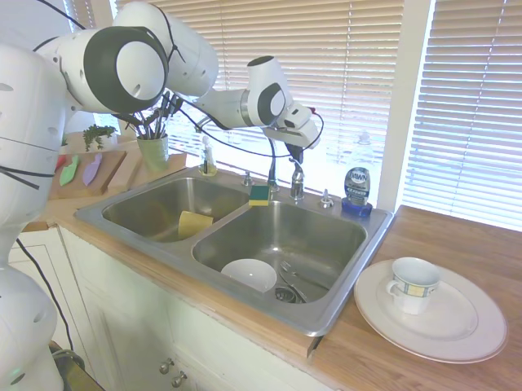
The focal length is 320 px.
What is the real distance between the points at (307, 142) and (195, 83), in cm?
37.9
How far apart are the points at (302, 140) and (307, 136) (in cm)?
3.5
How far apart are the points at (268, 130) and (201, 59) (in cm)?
44.0
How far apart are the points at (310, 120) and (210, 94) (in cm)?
26.8
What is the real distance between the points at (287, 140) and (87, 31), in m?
0.596
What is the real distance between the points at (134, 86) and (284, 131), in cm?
55.9
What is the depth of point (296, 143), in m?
0.891
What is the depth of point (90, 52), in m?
0.366
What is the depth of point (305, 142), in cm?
85.4
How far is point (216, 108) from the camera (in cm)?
76.2
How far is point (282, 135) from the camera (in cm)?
91.4
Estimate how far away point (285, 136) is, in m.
0.907
